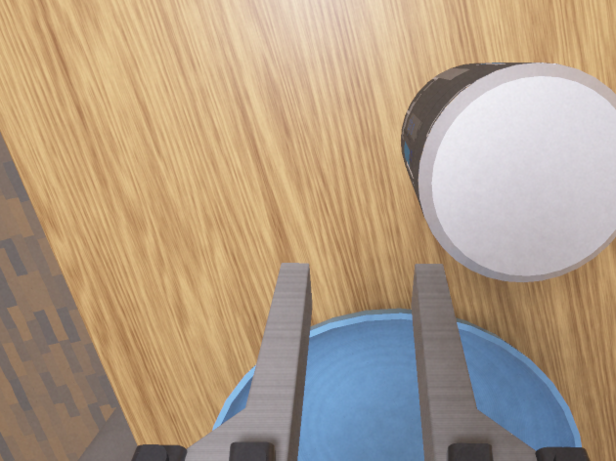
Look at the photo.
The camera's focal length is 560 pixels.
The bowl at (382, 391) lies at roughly 32 cm from the camera.
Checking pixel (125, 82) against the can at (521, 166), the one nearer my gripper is the can at (521, 166).
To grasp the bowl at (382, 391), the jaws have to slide right.
